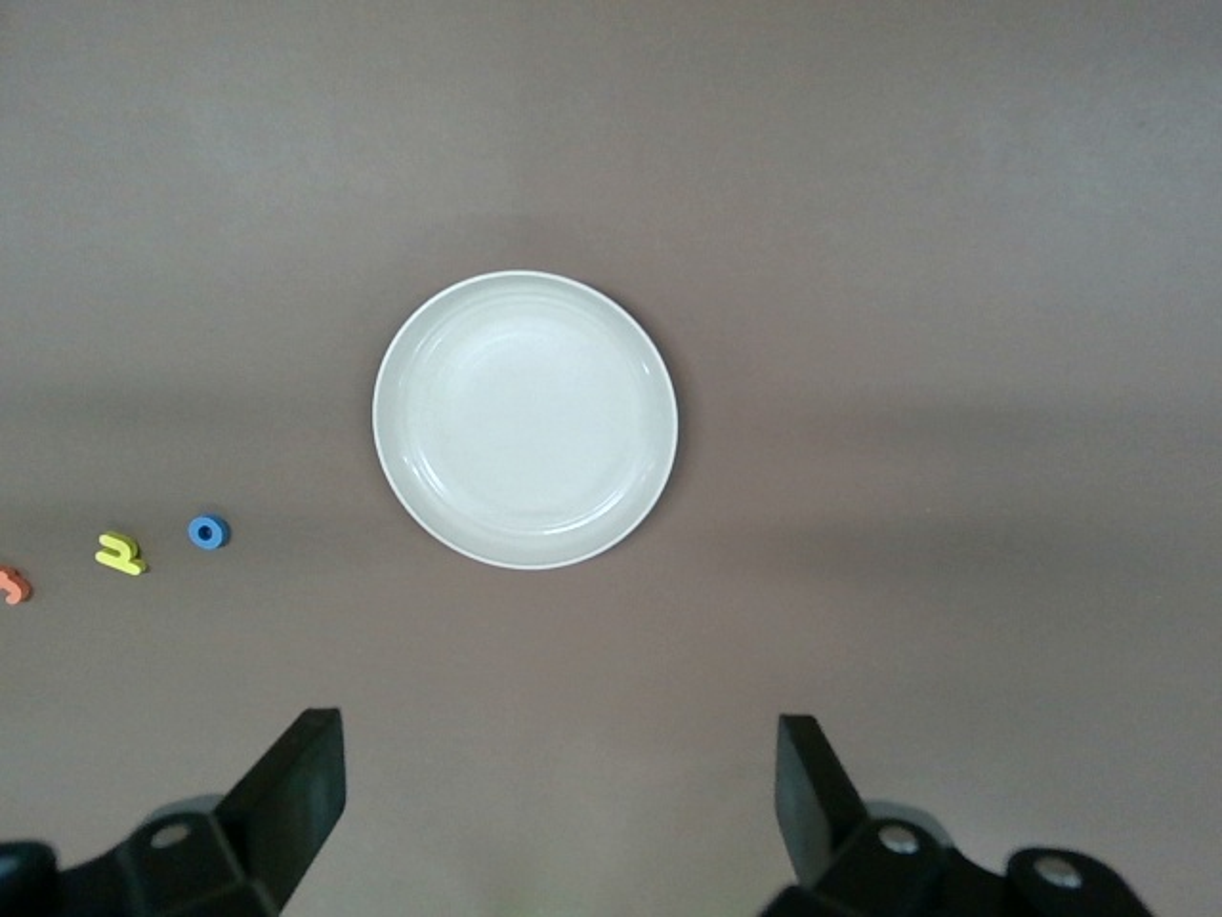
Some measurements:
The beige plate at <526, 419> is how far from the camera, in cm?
It's roughly 50.2 cm from the lens.

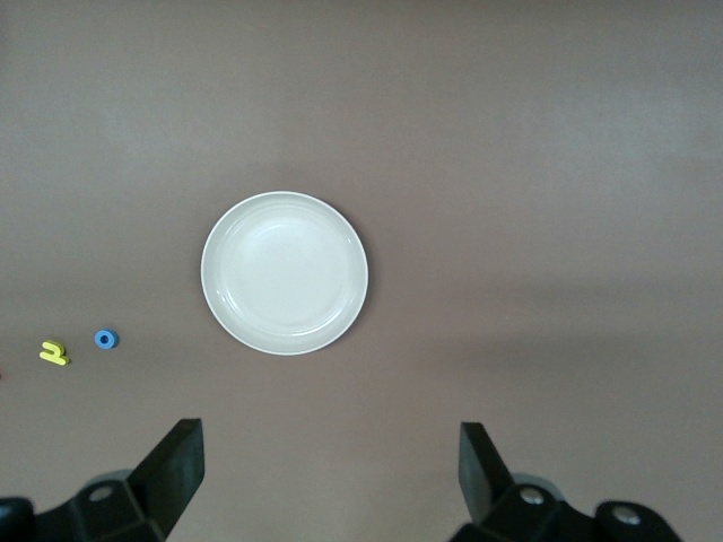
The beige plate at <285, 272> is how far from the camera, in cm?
It's roughly 54.2 cm from the lens.

